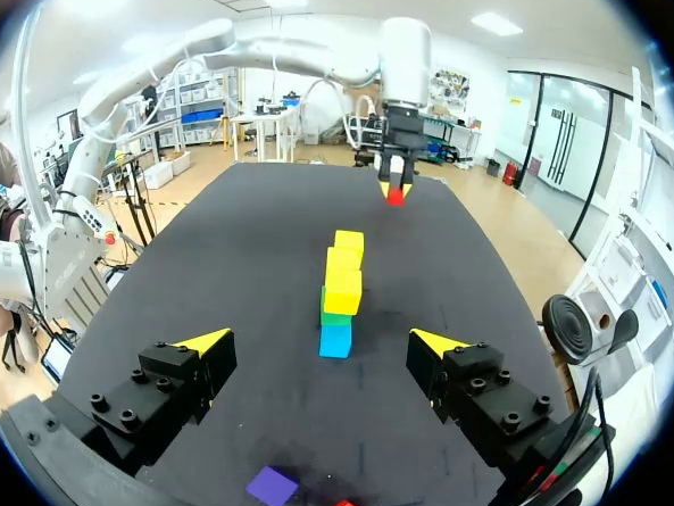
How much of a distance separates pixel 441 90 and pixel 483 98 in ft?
3.026

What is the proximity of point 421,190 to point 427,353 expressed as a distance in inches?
23.74

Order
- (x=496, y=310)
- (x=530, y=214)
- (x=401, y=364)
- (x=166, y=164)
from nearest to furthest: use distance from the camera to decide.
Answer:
(x=401, y=364), (x=496, y=310), (x=166, y=164), (x=530, y=214)

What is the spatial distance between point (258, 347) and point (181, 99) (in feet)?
16.404

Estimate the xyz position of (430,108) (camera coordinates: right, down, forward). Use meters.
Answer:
(1.720, -2.614, 3.566)

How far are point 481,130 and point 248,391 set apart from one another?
17.123ft

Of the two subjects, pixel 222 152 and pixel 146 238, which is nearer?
pixel 146 238

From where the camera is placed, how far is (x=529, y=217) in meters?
2.456

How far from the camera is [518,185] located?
130.72 inches

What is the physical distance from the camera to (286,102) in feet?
8.978

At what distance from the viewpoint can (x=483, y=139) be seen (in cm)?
376.3

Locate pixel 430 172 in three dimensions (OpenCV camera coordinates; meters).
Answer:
(1.375, -1.178, 3.208)

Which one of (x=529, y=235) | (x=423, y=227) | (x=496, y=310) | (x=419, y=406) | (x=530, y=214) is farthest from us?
(x=530, y=214)

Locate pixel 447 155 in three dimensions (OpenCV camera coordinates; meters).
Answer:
(1.985, -1.736, 3.728)

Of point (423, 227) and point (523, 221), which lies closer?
point (423, 227)

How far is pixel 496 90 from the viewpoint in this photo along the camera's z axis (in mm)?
3079

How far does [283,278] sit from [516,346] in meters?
0.349

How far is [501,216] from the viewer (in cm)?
234.0

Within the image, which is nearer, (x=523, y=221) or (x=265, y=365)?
(x=265, y=365)

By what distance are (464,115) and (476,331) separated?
15.790 ft

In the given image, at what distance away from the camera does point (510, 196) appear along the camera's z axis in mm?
2984

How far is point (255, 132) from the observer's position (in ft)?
11.542

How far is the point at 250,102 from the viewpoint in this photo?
3.494m
